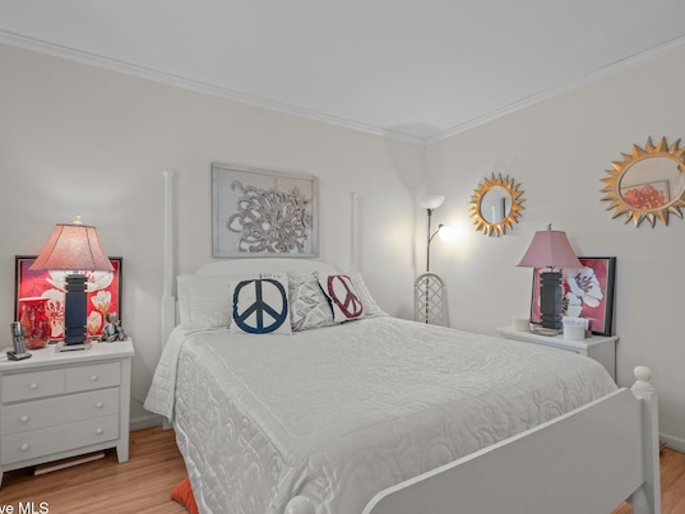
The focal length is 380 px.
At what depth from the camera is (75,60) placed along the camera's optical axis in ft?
7.83

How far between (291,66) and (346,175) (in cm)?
115

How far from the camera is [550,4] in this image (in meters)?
1.95

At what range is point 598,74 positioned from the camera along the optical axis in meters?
2.62

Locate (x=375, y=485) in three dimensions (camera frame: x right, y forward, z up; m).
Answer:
(0.08, 0.92, -0.56)

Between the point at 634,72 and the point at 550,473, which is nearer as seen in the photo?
the point at 550,473

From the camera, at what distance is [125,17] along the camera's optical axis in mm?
2037

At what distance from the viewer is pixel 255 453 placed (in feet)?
3.52

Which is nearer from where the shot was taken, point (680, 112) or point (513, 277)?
point (680, 112)

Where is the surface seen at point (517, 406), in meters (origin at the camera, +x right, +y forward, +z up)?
(0.60, 1.29, -0.51)

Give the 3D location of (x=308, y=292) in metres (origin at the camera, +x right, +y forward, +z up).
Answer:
(-0.24, 2.58, -0.25)

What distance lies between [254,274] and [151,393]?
984 millimetres

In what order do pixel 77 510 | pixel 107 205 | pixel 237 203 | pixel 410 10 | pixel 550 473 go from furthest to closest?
pixel 237 203
pixel 107 205
pixel 410 10
pixel 77 510
pixel 550 473

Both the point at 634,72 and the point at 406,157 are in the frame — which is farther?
the point at 406,157

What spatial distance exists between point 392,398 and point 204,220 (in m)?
2.11

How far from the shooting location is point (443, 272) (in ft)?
12.6

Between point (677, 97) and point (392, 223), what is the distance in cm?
223

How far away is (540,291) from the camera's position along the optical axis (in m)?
2.82

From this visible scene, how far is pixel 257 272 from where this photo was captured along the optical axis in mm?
2904

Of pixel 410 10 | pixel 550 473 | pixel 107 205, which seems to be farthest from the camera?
pixel 107 205

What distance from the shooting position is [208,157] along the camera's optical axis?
282 cm

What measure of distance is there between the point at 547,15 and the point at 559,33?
8.4 inches

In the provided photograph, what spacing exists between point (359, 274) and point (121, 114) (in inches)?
83.4
